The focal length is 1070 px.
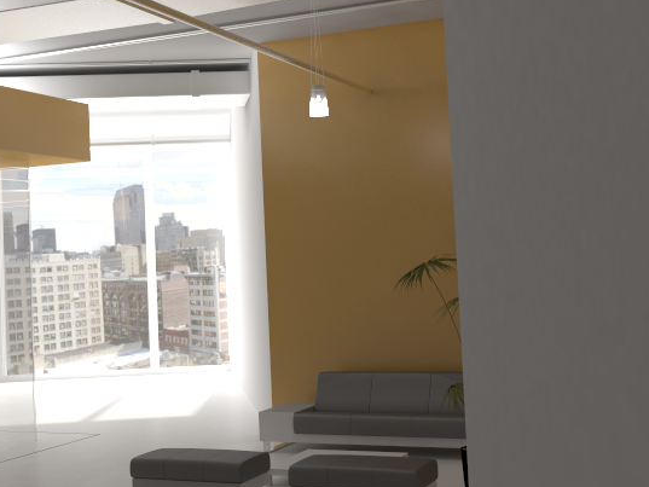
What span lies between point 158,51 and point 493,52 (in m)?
9.25

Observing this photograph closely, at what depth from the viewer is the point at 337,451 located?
10228 millimetres

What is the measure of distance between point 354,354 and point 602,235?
9095 mm

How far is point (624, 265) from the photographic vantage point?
2.75 m

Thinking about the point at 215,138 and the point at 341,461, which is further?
the point at 215,138

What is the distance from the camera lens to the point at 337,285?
11.9m

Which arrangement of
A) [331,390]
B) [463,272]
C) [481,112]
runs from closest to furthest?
1. [481,112]
2. [463,272]
3. [331,390]

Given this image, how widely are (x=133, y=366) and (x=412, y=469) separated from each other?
1281cm

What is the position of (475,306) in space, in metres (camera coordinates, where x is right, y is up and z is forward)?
(0.56, -0.23, 4.05)

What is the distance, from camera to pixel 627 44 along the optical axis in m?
2.66

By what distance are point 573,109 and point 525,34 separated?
1.50 feet

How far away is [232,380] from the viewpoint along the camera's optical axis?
1853 cm

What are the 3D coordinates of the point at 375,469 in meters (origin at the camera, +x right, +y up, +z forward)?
(0.36, -1.64, 7.91)

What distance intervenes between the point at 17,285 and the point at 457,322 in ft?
16.4

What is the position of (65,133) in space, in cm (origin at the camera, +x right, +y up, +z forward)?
(-303, 129, 1238)

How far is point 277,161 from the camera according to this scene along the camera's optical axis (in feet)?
40.1

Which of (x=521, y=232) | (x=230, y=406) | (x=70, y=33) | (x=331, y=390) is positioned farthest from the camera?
(x=230, y=406)

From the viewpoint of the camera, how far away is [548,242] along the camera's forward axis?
3.27 meters

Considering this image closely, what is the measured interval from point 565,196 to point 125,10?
6053mm

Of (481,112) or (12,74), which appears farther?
(12,74)

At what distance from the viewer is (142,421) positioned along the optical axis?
1380cm

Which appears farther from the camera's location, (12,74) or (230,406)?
(230,406)

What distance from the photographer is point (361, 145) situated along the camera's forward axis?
38.9ft
